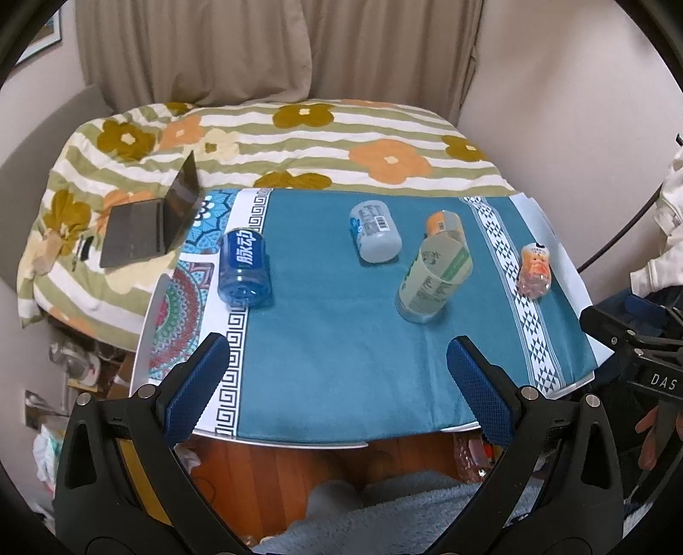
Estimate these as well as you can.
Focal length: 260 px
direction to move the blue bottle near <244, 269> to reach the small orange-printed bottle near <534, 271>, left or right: right
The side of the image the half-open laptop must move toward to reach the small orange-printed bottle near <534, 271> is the right.
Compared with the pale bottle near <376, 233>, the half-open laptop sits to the left in the photo.
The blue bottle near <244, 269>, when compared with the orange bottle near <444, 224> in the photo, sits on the left.
